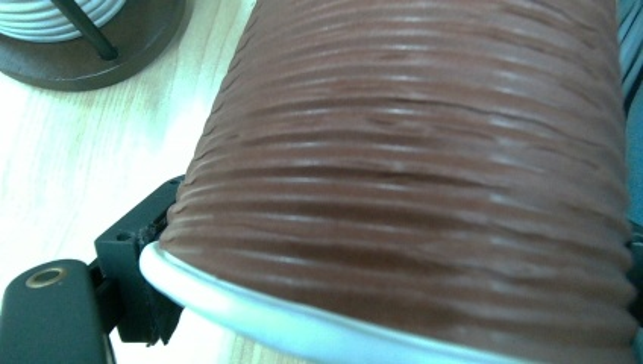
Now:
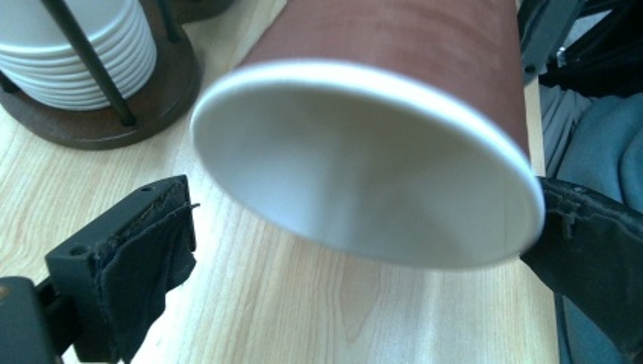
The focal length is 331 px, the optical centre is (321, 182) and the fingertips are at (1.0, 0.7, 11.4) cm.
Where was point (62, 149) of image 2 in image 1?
[38, 91]
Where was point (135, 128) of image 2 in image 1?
[118, 62]
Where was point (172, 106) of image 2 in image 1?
[159, 34]
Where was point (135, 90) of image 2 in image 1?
[111, 14]
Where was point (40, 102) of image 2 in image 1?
[1, 33]
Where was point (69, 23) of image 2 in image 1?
out of view
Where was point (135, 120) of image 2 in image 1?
[117, 52]
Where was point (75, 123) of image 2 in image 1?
[45, 59]
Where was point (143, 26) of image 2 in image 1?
out of view
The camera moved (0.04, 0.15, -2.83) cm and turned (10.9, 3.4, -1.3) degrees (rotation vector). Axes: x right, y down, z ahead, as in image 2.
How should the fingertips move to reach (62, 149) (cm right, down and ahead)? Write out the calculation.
In image 1: (38, 91)
Lens distortion: small
Without the rotation = (38, 91) rotated by (-10.9, -3.4, 1.3) degrees = (15, 146)
Shift in x = 15 - 62 = -47 px
Pixels from centre = 15 - 321 = -306 px
Depth = (focal length · move right - pixels from centre · move ahead) / shift = (331 · 0.04 - (-306) · (-2.83)) / (-47) = (13.24 - 865.98) / (-47) = -852.74 / (-47) = 18.1 cm
Right of the camera = (x - centre x) · depth / focal length = (62 - 321) · 18.1 / 331 = -14.2 cm
Down from the camera = (y - centre y) · depth / focal length = (149 - 182) · 18.1 / 331 = -1.8 cm
From the fingertips = (right, down, depth) - fingertips = (-14.2, -1.8, 18.1) - (1.0, 0.7, 11.4) = (-15.2, -2.5, 6.7) cm
If I closed now, would that point be between the fingertips? no
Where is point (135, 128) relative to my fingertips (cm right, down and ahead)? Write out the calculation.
In image 1: (118, 62)
Lens distortion: small
Without the rotation = (118, 62) rotated by (-10.9, -3.4, 1.3) degrees = (103, 122)
Shift in x = 103 - 135 = -32 px
Pixels from centre = 103 - 321 = -218 px
Depth = (focal length · move right - pixels from centre · move ahead) / shift = (331 · 0.04 - (-218) · (-2.83)) / (-32) = (13.24 - 616.94) / (-32) = -603.7 / (-32) = 18.9 cm
Right of the camera = (x - centre x) · depth / focal length = (135 - 321) · 18.9 / 331 = -10.6 cm
Down from the camera = (y - centre y) · depth / focal length = (128 - 182) · 18.9 / 331 = -3.1 cm
From the fingertips = (right, down, depth) - fingertips = (-10.6, -3.1, 18.9) - (1.0, 0.7, 11.4) = (-11.6, -3.8, 7.5) cm
If I closed now, would that point be between the fingertips? no
